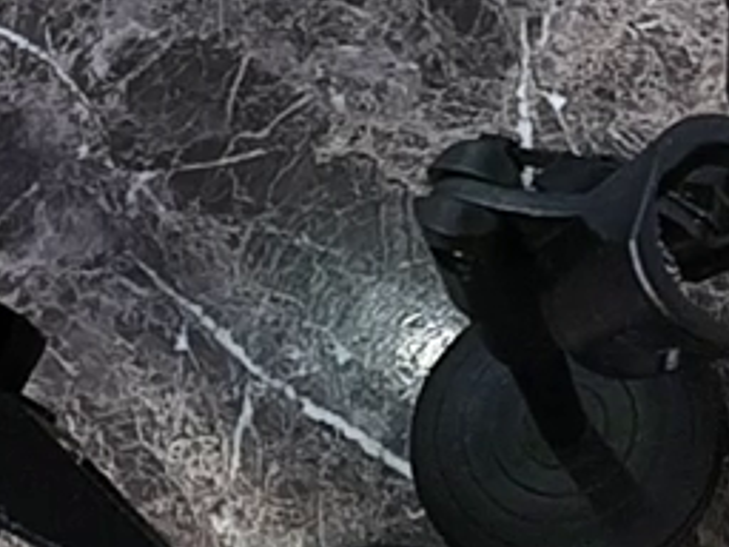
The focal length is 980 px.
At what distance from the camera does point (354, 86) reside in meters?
0.44

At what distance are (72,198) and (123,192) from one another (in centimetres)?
2.8

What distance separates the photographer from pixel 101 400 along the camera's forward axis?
1.334ft

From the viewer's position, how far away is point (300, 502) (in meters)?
0.36

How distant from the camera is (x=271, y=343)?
0.40 m

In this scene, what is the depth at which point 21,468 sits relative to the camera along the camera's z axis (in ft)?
0.57

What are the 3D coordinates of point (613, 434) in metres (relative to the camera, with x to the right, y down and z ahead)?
(0.084, 0.056, 0.325)

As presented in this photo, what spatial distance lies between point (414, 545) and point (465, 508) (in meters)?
0.03

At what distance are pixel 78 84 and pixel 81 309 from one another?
0.13m

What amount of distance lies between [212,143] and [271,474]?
16.1 centimetres

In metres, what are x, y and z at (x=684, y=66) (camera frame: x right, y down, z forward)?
(0.137, -0.085, 0.394)

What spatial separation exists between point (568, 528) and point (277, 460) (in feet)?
0.38

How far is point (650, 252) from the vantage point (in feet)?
0.52

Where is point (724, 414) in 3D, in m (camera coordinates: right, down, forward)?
(0.123, 0.051, 0.320)

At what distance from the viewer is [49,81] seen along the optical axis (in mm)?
497

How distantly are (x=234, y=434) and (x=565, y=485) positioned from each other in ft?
0.44

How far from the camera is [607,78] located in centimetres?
40.3

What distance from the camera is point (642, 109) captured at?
39.2cm
